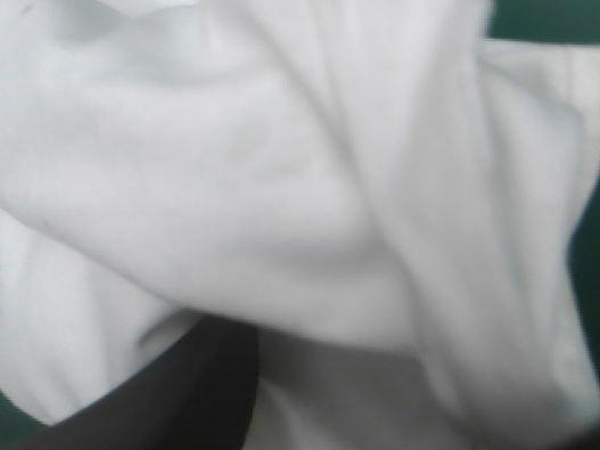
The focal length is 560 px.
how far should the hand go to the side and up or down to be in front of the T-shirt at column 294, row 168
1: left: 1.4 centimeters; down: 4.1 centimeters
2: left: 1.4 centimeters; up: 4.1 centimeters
2
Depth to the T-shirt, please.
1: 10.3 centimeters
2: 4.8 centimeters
1
